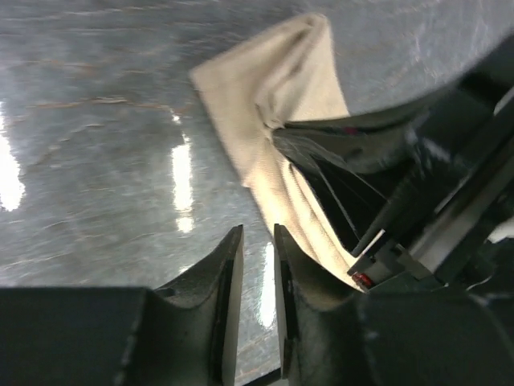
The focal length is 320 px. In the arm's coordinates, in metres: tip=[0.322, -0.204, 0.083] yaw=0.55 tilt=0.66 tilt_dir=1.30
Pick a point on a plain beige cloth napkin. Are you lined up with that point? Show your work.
Plain beige cloth napkin: pixel (275, 80)
Going straight down, the gripper lands at: (203, 180)
Offset right in the picture: about 0.041 m
Offset up in the picture: about 0.063 m
Picture right, in the arm's axes = (cos(yaw), sin(yaw)) = (cos(0.55), sin(0.55)) = (0.853, 0.523)
Picture up, in the arm's axes = (-sin(yaw), cos(yaw)) = (-0.523, 0.853)
Move = offset right * picture right + offset up * picture up = 0.041 * (0.853, 0.523) + 0.063 * (-0.523, 0.853) = (0.002, 0.075) m
New position = tip + move = (0.322, -0.204) + (0.002, 0.075) = (0.324, -0.129) m
Distance to move = sqrt(0.002^2 + 0.075^2) = 0.075 m
Lined up (within 0.02 m)? 0.075 >= 0.02, so no
